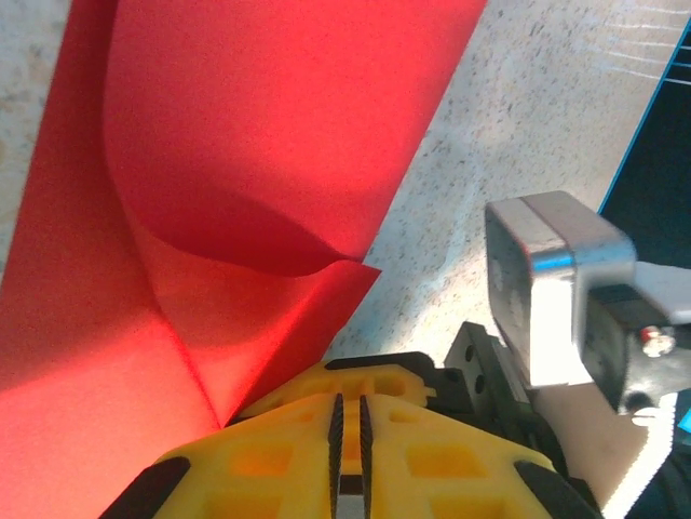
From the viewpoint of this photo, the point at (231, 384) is 121 mm away.
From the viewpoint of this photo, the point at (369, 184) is 125 mm away.
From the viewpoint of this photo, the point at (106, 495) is 108 mm away.
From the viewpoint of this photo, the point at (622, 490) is 105 mm away.
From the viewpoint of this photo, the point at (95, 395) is 93 mm away.
